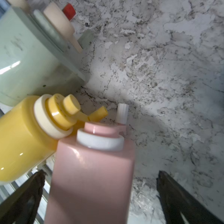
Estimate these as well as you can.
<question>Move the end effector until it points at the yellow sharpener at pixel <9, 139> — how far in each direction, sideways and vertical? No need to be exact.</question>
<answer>6 cm to the left and 3 cm up</answer>
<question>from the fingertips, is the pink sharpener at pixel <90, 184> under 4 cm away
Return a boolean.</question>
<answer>True</answer>
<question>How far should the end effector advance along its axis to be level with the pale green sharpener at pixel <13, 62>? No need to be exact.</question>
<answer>3 cm</answer>
